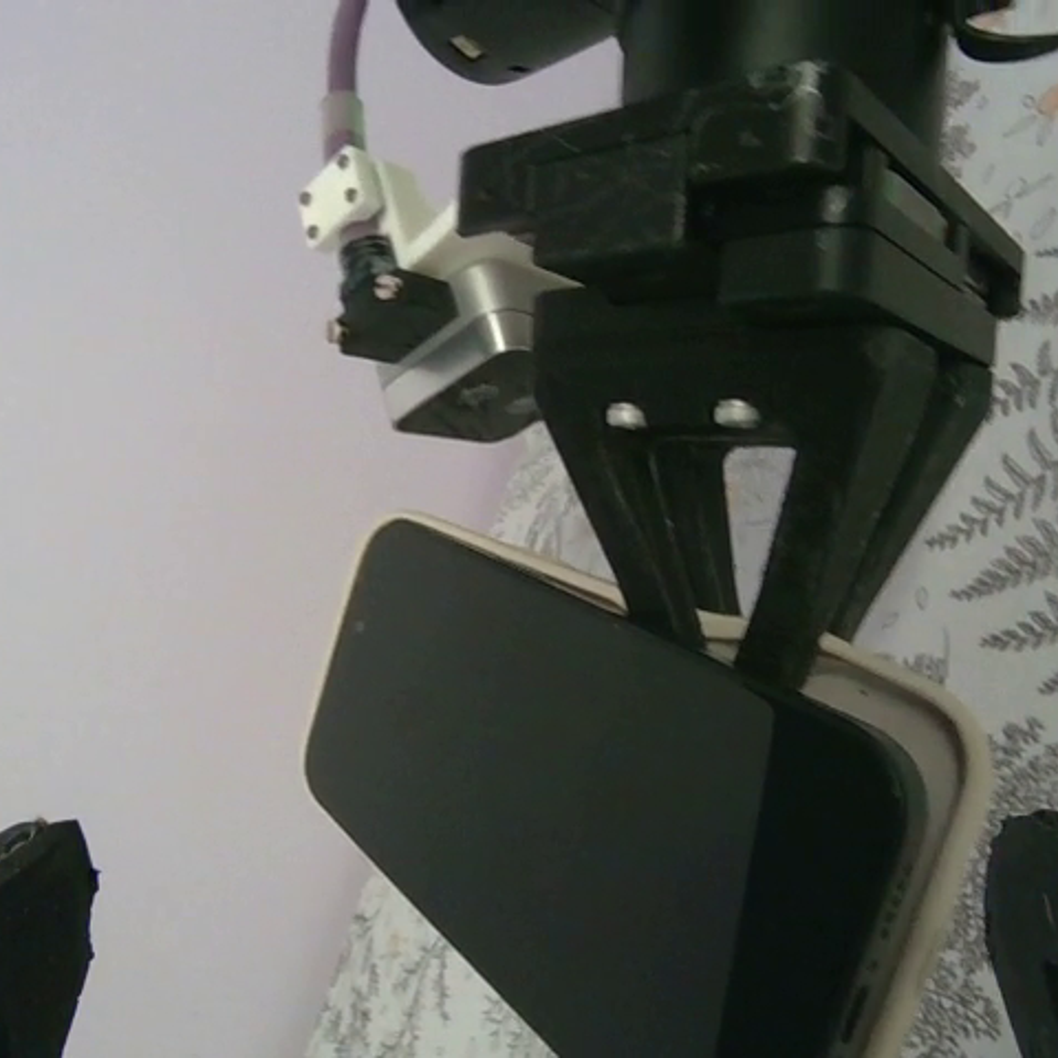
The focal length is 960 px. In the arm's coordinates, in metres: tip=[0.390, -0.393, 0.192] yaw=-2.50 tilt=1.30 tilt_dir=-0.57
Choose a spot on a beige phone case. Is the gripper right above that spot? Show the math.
Beige phone case: pixel (873, 688)
Where the gripper would land: (950, 978)
Offset right in the picture ≈ 0.001 m
Offset up in the picture ≈ 0.043 m
Picture right, in the arm's axes = (cos(yaw), sin(yaw)) = (cos(-2.50), sin(-2.50)) = (-0.801, -0.598)
Picture up, in the arm's axes = (-sin(yaw), cos(yaw)) = (0.598, -0.801)
Move = offset right · picture right + offset up · picture up = 0.001 · (-0.801, -0.598) + 0.043 · (0.598, -0.801) = (0.025, -0.035) m
Target = tip + move = (0.390, -0.393) + (0.025, -0.035) = (0.415, -0.428) m
Length of the move = √(0.025² + (-0.035)²) = 0.043 m
Lined up (within 0.02 m)? 0.043 ≥ 0.02, so no
